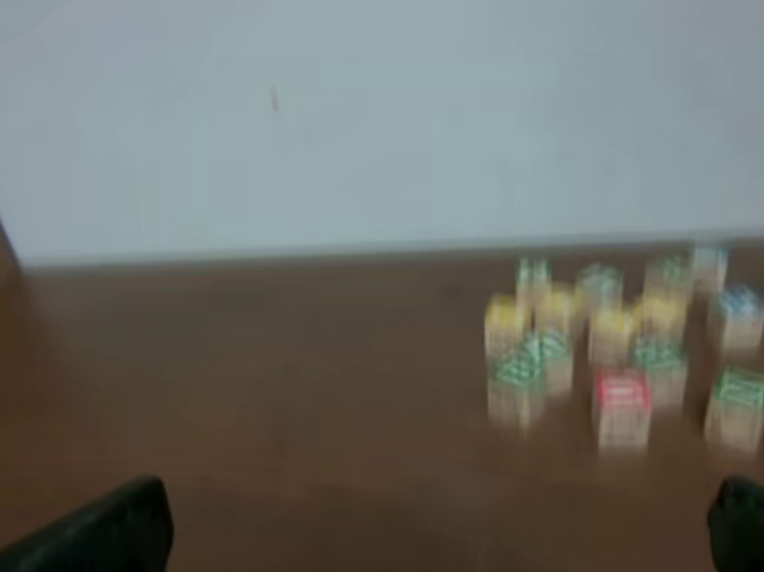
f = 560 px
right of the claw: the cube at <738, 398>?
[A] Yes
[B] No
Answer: A
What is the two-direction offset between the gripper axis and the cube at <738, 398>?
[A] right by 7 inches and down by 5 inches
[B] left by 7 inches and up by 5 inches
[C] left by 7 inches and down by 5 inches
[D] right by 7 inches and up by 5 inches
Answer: A
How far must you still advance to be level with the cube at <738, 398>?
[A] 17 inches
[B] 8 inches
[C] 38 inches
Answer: B
